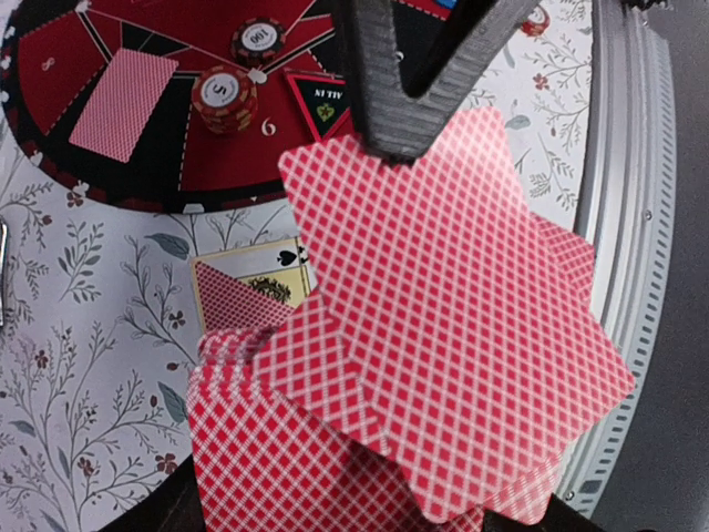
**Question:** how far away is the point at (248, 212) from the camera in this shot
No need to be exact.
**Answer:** 10 in

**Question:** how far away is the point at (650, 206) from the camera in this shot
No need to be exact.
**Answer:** 11 in

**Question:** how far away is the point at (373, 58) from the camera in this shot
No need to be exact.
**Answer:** 3 in

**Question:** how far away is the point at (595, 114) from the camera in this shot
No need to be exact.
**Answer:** 11 in

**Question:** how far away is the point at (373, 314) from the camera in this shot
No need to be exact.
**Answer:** 3 in

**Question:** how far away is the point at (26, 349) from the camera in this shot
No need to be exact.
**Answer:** 8 in

